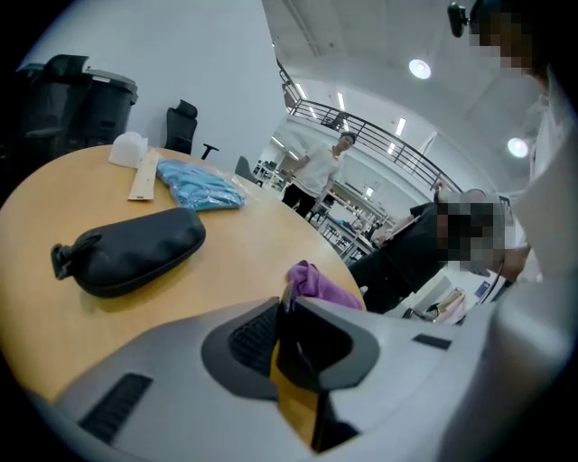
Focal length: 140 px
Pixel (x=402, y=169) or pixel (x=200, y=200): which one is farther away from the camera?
Pixel (x=402, y=169)
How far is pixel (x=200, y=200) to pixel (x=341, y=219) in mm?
Approx. 1859 mm
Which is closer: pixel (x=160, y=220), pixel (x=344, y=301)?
Pixel (x=160, y=220)
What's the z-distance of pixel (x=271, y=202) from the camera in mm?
Approx. 681 mm
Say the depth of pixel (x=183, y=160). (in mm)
Approx. 460 mm
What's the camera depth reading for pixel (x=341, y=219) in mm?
Approx. 1842 mm
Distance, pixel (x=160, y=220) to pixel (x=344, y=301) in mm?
Approx. 319 mm
